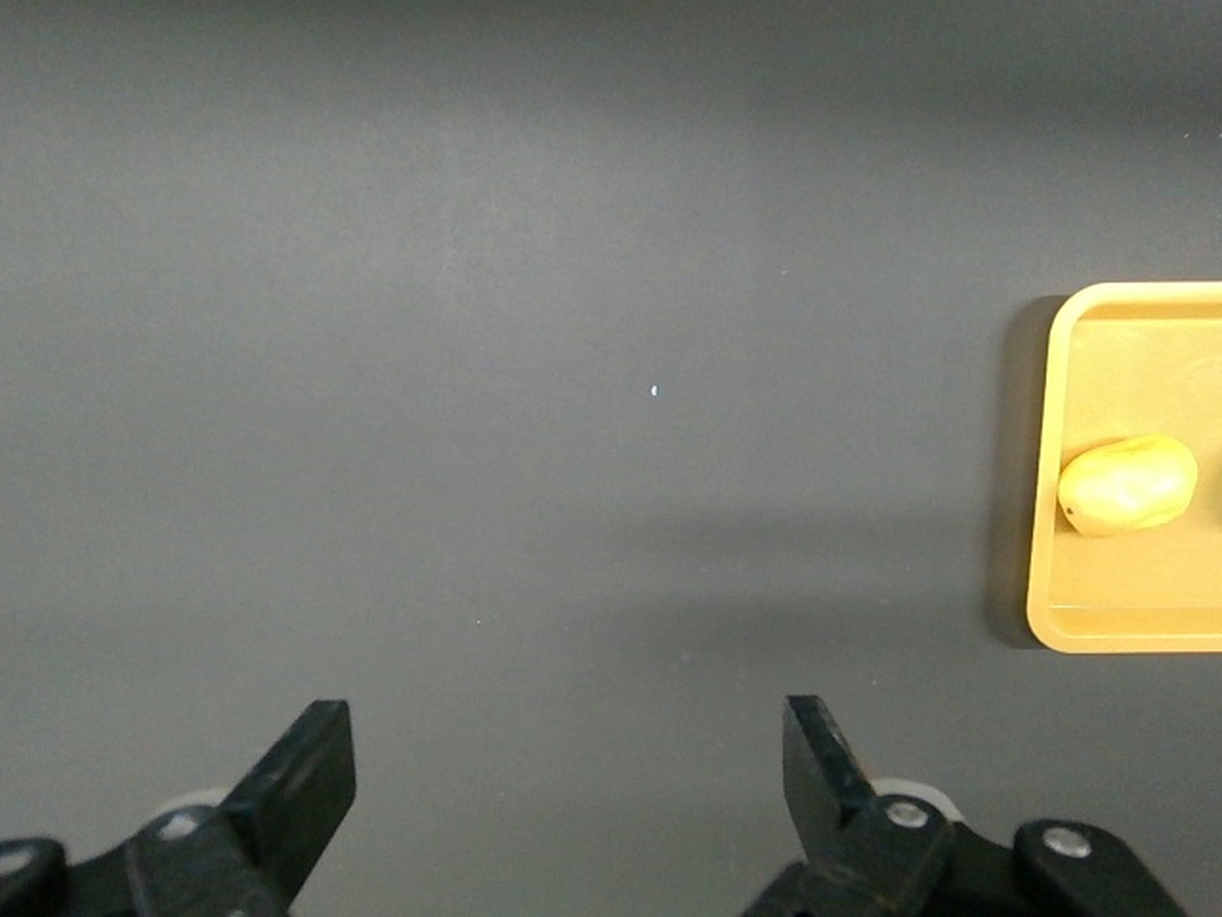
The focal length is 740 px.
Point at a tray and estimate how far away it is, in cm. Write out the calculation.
Location: (1135, 348)
Edge pixels: (1124, 283), (1124, 650)
Size in the image = 650 − 283 = 367 px
Physical size ≈ 26.3 cm
Depth = focal length × physical size / size in the image = 740 × 26.3 / 367 = 53.0 cm
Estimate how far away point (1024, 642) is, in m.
0.562
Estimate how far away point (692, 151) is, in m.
0.506
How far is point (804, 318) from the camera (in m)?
0.524
